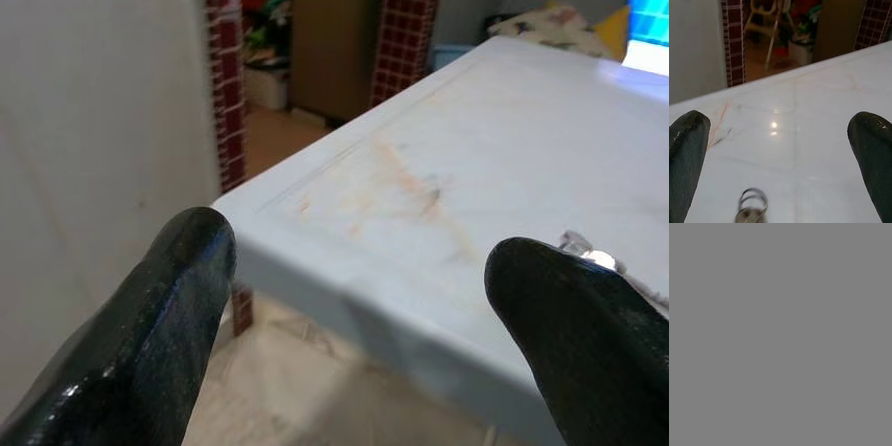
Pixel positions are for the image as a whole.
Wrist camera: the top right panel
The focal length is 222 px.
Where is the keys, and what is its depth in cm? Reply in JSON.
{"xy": [749, 220], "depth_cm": 20.0}
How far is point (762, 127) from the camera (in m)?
0.32
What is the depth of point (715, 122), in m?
0.32
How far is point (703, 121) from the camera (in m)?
0.10
